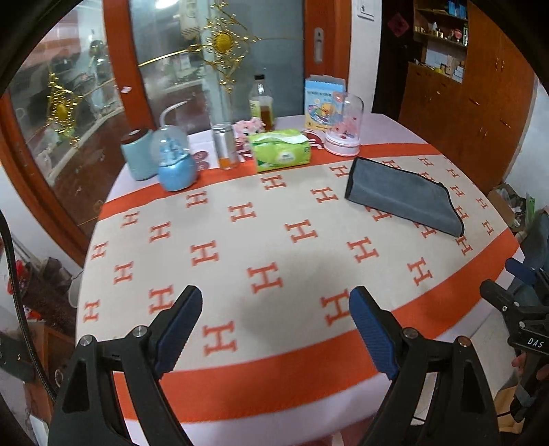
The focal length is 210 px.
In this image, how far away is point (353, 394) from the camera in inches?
7.91

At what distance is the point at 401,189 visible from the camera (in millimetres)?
423

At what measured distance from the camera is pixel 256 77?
50.8 cm

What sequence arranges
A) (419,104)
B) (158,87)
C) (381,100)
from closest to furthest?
(158,87) < (419,104) < (381,100)

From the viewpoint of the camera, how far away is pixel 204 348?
0.822ft

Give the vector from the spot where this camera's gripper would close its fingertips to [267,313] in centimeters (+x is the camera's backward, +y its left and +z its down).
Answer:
(-15.3, 0.8, 8.0)

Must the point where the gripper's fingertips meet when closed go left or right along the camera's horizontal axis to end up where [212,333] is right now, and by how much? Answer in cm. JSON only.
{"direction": "left", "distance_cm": 8.5}

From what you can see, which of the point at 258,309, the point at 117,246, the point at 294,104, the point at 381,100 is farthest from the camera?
the point at 381,100

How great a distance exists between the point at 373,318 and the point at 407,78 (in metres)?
2.65

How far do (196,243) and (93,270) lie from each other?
0.849 ft

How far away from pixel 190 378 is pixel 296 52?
0.97m

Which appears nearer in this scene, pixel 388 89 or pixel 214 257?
pixel 214 257

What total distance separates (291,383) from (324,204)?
1.074ft

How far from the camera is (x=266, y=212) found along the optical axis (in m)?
0.41

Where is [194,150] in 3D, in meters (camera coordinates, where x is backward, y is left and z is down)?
(-0.597, 0.249, -0.258)

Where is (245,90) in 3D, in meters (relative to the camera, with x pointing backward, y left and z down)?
(-0.671, 0.104, -0.540)

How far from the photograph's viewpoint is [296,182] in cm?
46.2

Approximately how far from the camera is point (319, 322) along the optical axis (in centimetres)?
27.1

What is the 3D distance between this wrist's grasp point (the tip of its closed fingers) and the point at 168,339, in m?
0.07

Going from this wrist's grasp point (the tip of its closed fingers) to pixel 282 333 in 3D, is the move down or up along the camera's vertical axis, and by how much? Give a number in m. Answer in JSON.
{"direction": "down", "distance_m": 0.103}

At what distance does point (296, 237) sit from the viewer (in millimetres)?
367

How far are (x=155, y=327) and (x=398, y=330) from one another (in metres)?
0.11

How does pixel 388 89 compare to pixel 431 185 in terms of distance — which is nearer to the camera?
pixel 431 185

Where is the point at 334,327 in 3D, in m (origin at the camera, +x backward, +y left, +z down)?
(-0.265, -0.085, 0.132)

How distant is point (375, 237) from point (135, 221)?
0.51 meters

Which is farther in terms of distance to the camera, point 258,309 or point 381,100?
point 381,100

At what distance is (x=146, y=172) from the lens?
49.5cm
